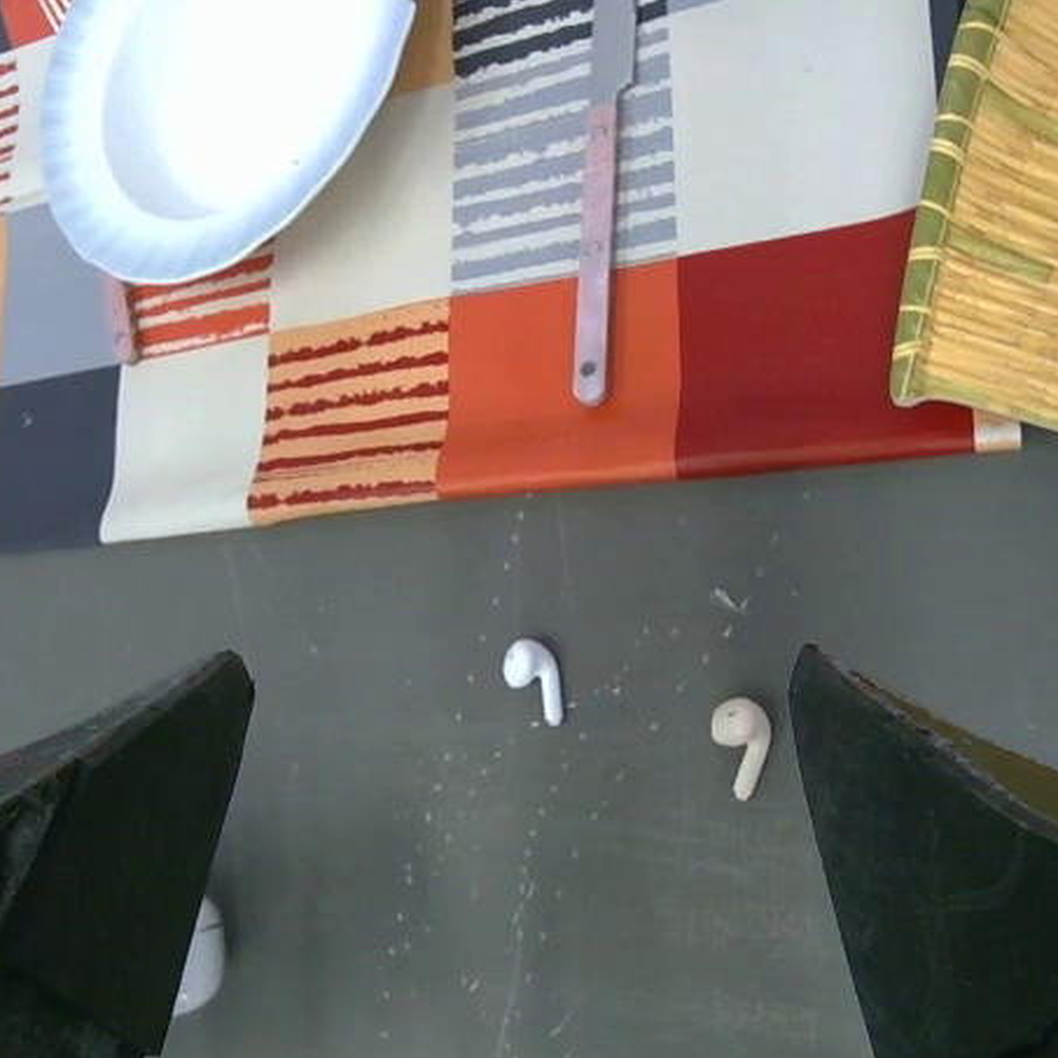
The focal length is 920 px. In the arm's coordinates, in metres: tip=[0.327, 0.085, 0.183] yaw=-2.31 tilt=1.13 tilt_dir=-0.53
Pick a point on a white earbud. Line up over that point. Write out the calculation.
White earbud: at (741, 725)
Going straight down, the gripper lands at: (730, 708)
Gap right in the picture ≈ 0.003 m
Gap up in the picture ≈ -0.005 m
Picture right, in the arm's axes = (cos(yaw), sin(yaw)) = (cos(-2.31), sin(-2.31)) = (-0.674, -0.739)
Picture up, in the arm's axes = (-sin(yaw), cos(yaw)) = (0.739, -0.674)
Move = gap right × picture right + gap up × picture up = 0.003 × (-0.674, -0.739) + (-0.005) × (0.739, -0.674) = (-0.006, 0.001) m
Target = tip + move = (0.327, 0.085) + (-0.006, 0.001) = (0.321, 0.086) m
Length of the move = √((-0.006)² + 0.001²) = 0.006 m
Already lined up (within 0.02 m)? 0.006 < 0.02, so yes
